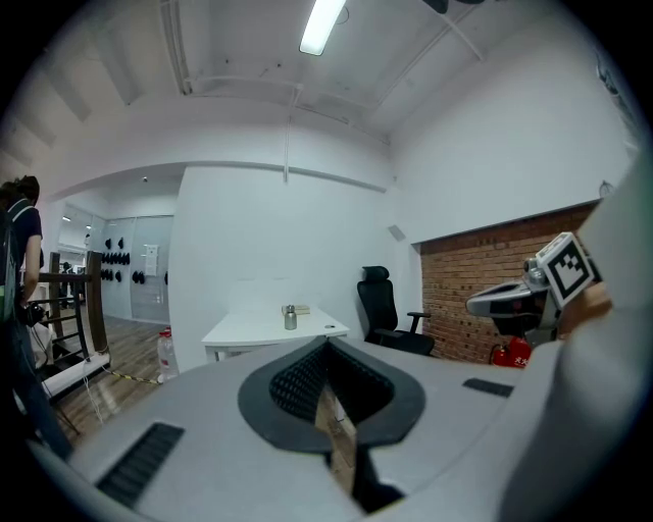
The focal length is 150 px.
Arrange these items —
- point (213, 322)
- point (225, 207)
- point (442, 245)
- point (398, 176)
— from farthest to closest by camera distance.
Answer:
1. point (398, 176)
2. point (442, 245)
3. point (225, 207)
4. point (213, 322)

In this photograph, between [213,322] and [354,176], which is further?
[354,176]

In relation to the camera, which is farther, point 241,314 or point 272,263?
point 272,263

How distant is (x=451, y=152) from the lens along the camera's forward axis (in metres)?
1.154

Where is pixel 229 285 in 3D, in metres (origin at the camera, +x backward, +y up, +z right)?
(-1.189, -0.211, -0.839)

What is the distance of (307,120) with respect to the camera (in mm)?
1572

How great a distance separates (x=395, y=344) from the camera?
129.1cm

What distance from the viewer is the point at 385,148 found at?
6.558 ft

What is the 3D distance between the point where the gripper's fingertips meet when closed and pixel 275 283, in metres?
1.316

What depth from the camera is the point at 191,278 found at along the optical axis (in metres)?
1.075

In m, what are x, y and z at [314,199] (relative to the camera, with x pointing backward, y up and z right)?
(-1.557, 0.659, -0.126)

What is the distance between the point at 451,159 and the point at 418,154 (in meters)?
0.479

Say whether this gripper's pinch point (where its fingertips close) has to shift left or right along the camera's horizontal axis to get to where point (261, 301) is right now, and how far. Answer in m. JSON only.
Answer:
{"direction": "left", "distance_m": 0.578}

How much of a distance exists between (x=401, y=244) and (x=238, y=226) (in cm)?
184.9

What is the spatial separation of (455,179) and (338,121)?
5.637 feet

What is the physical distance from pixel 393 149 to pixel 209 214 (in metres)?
2.541

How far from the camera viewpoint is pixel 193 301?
1.062 metres

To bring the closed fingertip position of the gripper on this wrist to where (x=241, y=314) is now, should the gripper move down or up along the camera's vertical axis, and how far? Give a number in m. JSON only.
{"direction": "down", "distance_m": 0.382}

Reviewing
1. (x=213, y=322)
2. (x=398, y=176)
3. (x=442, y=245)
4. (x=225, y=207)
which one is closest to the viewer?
(x=213, y=322)

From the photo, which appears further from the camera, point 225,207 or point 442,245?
point 442,245

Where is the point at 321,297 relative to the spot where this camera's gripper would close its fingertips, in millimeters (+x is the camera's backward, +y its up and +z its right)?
(-1359, -294, -54)

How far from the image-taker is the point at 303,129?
1.542 metres

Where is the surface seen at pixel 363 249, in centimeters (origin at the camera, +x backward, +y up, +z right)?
(-170.2, 13.8, 41.7)

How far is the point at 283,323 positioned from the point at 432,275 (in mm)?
1710

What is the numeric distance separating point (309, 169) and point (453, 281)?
197.2 cm

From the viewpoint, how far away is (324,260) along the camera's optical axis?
4.994 feet

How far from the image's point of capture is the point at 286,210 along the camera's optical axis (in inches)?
56.53
